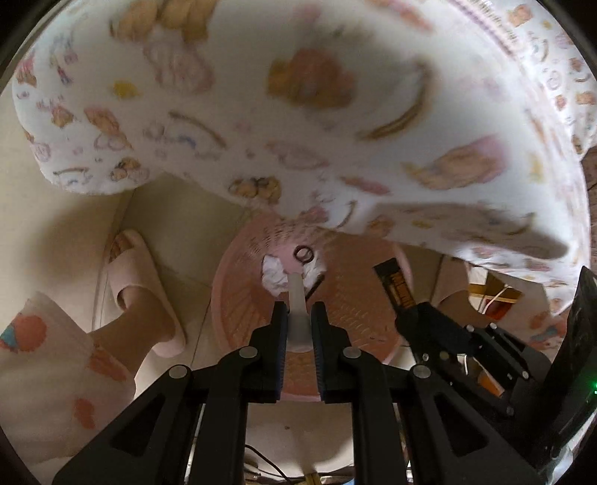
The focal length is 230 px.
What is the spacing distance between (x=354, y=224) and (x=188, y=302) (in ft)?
1.21

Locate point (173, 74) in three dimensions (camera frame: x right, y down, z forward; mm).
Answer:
(-37, -52, 46)

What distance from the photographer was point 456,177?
0.220 ft

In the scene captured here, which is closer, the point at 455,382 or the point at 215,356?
the point at 455,382

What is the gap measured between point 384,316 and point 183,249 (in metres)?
0.38

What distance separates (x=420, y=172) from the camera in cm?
7.7

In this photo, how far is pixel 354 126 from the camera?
2.38 inches

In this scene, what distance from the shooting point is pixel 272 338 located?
0.09 meters

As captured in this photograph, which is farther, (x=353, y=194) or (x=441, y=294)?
(x=441, y=294)

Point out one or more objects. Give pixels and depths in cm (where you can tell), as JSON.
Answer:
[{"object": "pink slipper", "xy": [127, 268], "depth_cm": 33.6}, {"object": "small dark ring", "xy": [304, 254]}, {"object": "floor", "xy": [67, 231]}, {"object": "pink plastic basket", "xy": [243, 310]}]

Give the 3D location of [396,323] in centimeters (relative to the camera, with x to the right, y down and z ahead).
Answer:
(7.1, 5.3, 14.6)

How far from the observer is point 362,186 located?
126mm

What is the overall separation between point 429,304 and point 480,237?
0.06 m

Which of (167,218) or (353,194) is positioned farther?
(167,218)

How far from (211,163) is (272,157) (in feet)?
0.13

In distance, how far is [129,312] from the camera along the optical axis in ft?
0.95

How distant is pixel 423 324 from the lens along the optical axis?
0.13 meters

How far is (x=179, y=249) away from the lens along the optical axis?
410 mm
